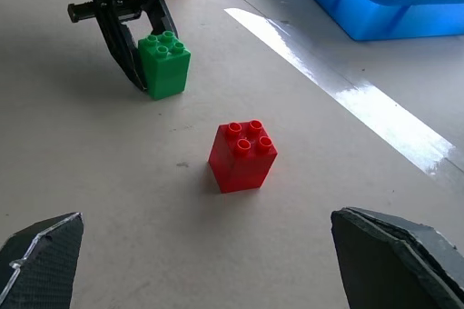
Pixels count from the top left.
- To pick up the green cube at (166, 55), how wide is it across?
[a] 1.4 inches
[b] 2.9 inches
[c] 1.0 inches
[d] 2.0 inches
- a
